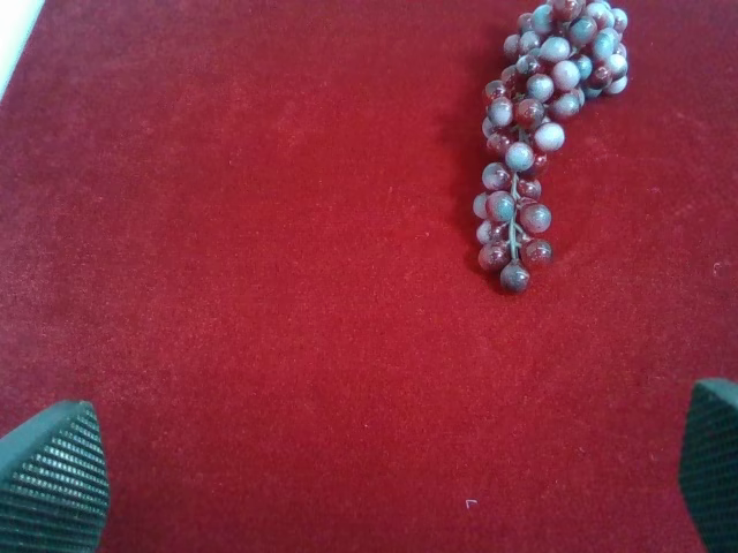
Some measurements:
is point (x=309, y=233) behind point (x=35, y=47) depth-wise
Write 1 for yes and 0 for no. 0
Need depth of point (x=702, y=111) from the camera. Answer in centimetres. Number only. 51.9
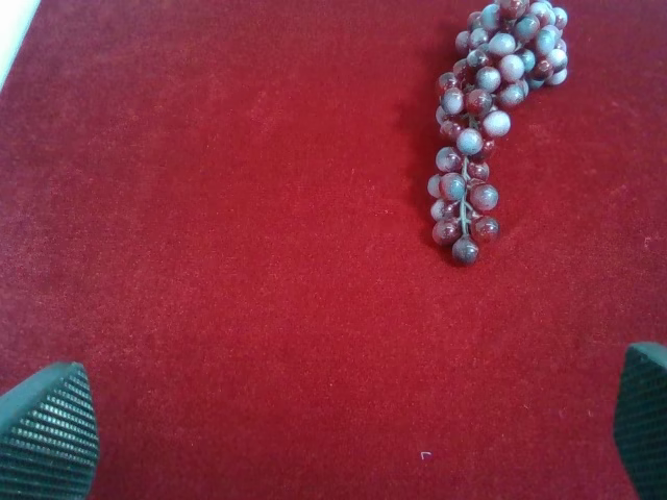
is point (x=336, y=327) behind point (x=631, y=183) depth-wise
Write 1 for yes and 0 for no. 0
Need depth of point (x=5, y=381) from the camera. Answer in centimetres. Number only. 37.2
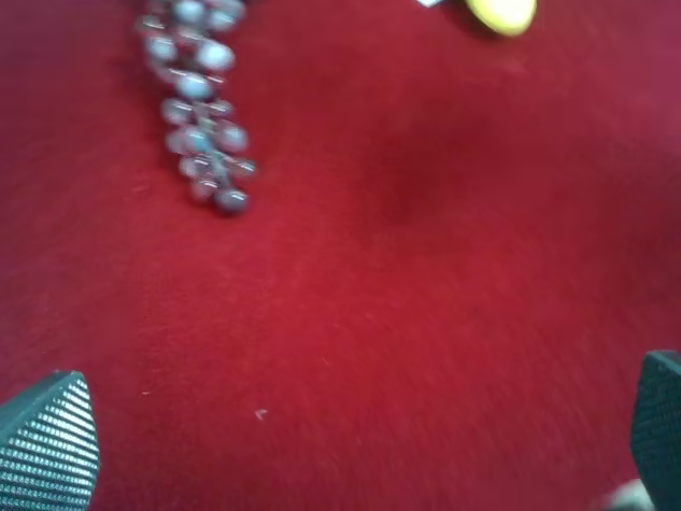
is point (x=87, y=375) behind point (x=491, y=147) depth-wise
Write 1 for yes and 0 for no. 0
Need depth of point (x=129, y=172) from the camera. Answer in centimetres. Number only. 43.2
